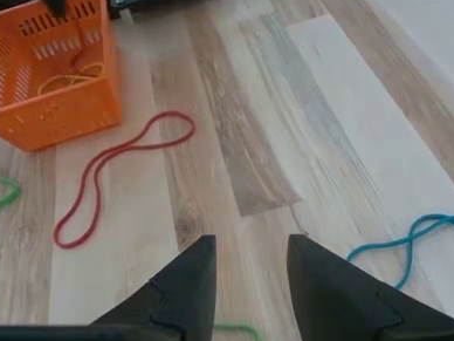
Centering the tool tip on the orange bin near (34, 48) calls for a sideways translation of 0.195 m to the left.
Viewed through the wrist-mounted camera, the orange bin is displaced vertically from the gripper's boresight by 0.050 m up.
